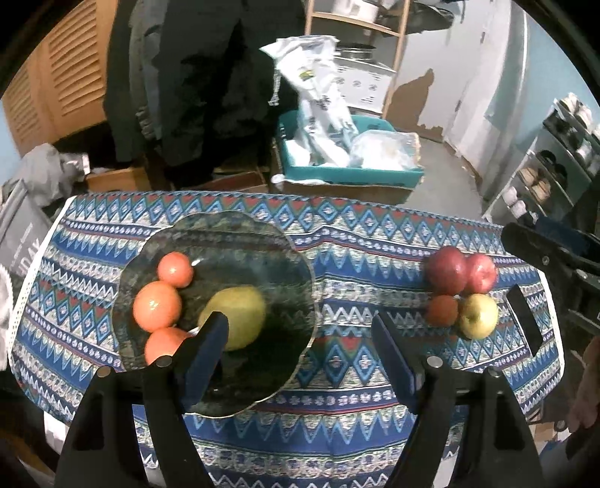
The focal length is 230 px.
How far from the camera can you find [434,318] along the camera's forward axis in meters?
0.259

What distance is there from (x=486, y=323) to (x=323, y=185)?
0.408 meters

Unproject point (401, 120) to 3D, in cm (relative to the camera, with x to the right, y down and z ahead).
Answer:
(76.4, -98.6, 138.2)

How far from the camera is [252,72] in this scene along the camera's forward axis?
395 mm

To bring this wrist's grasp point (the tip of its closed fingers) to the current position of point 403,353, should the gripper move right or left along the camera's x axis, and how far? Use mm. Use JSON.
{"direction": "right", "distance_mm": 41}

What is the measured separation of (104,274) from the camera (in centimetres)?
26.6

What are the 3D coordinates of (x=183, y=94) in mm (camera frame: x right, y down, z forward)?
(-235, -325, 346)

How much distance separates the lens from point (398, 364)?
76 millimetres

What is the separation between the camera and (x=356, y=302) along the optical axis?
0.858 feet

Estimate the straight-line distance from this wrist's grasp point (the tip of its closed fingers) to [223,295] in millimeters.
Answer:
115

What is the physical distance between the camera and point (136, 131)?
1.360 ft

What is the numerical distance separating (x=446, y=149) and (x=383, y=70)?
1.348 metres

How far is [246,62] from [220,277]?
46.9cm

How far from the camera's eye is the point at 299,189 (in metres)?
0.491

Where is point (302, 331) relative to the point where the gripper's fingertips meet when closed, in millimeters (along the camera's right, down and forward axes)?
(5, 48, 104)

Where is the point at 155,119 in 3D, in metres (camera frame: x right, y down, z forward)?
(-0.329, -0.307, 0.390)

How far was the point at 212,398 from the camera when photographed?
7.89 inches

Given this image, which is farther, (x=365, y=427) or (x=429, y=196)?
(x=429, y=196)

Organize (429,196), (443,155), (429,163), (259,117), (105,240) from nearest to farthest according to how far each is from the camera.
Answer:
1. (105,240)
2. (259,117)
3. (429,196)
4. (429,163)
5. (443,155)

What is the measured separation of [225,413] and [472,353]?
1.136 feet

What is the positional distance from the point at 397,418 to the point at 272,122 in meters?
0.633

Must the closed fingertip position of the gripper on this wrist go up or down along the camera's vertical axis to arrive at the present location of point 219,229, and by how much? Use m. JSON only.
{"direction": "up", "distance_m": 0.066}

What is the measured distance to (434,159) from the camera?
127.7 cm

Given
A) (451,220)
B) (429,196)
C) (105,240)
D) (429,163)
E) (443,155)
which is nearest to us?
(105,240)

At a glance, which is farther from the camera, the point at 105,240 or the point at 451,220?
the point at 451,220

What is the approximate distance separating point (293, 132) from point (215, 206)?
35.2cm
